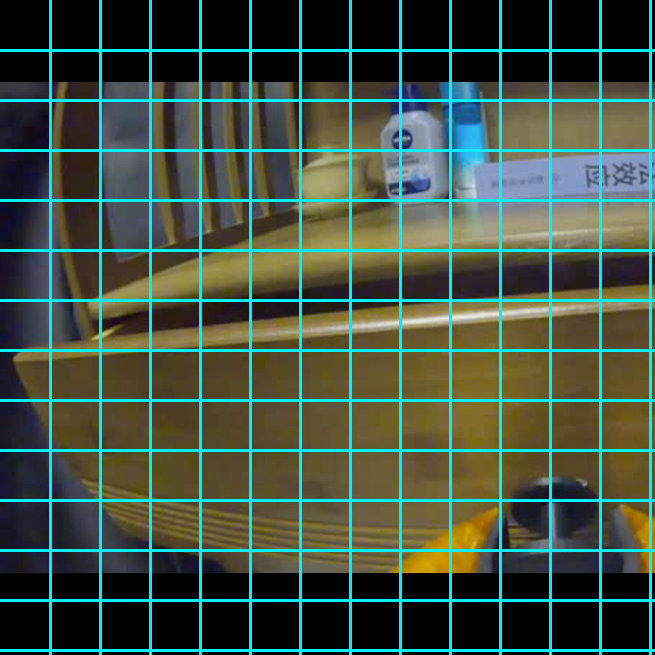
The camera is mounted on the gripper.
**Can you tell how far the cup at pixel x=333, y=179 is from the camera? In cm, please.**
~45.9 centimetres.

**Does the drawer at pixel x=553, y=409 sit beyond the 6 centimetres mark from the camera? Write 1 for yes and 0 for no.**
1

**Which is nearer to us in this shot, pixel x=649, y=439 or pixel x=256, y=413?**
Pixel x=649, y=439.

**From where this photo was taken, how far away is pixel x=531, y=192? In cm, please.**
~32.6 centimetres.

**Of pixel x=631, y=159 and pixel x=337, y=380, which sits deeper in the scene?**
Pixel x=631, y=159.

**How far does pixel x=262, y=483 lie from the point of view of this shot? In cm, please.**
~17.8 centimetres.

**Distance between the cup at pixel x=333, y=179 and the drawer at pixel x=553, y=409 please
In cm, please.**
~39.8 centimetres.

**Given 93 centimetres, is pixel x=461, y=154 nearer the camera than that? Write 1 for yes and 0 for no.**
1

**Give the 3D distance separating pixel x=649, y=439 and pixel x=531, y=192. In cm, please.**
~27.6 centimetres.

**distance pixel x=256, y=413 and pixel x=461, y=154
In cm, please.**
~37.6 centimetres.

